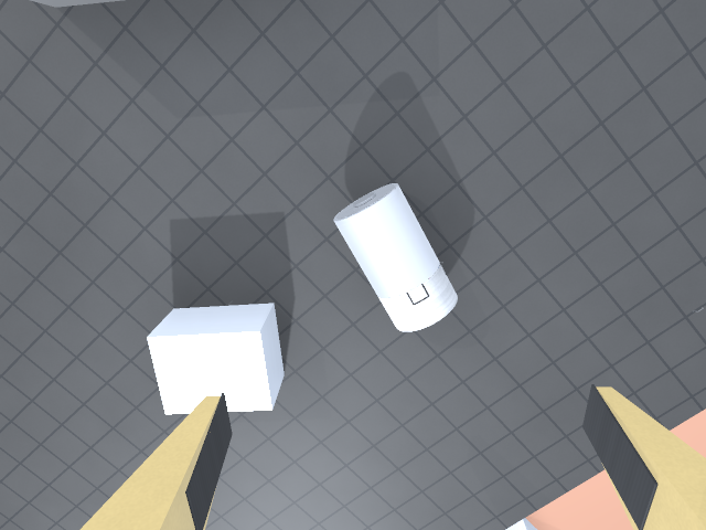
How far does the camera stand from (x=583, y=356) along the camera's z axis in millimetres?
259

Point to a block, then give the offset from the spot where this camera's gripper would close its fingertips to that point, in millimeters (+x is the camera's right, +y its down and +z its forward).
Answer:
[217,357], offset (-79, 2, 91)

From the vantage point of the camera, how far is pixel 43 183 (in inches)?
9.54

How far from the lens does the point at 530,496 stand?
0.953 ft

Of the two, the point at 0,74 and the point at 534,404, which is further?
the point at 534,404

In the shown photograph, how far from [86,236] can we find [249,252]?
83 millimetres

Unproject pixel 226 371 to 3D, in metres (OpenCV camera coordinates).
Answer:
(-0.060, 0.051, 0.235)

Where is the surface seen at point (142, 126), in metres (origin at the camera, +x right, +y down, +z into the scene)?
(-0.098, -0.065, 0.231)

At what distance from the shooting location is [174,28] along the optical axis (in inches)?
8.53

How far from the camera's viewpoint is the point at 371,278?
0.223 meters

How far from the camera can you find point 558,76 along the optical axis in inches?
8.50

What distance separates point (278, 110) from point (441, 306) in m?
0.116

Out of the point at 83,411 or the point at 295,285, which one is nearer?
the point at 295,285

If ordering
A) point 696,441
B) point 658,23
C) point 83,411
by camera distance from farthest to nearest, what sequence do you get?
point 696,441 → point 83,411 → point 658,23

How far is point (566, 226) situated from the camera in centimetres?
23.7

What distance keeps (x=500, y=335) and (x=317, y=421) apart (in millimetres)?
113

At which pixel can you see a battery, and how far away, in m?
(397, 258), 0.212 m

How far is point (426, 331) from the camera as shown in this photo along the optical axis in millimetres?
259

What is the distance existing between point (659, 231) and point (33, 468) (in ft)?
1.229
